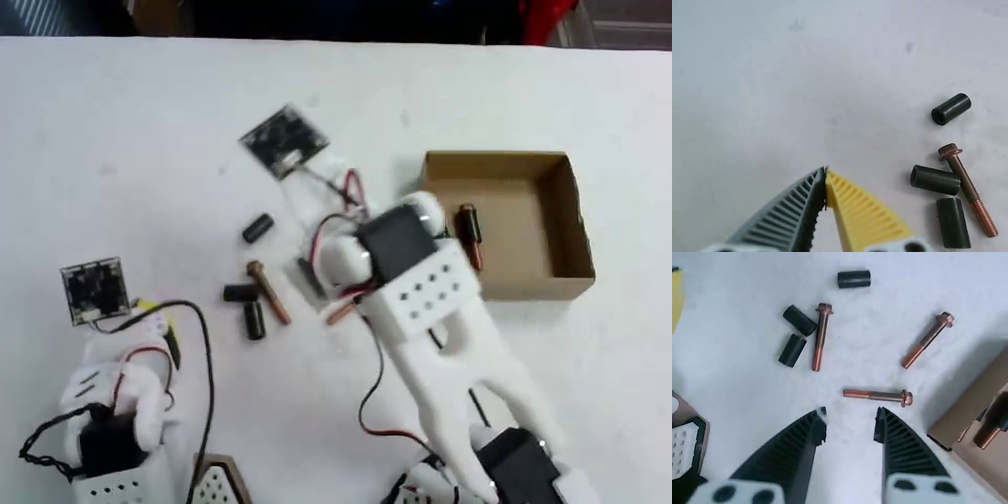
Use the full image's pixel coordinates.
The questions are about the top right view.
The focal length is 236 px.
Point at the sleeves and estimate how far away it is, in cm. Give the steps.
Location: (935, 179)
Opposite edges: (933, 191), (937, 169)
Apparent span = √((937 - 933)² + (191 - 169)²) = 22 px
True span ≈ 1.8 cm
Depth = focal length · true span / apparent span = 236 · 1.8 / 22 = 19.3 cm
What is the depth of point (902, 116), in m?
0.23
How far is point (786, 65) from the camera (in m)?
0.25
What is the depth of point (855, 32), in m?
0.27
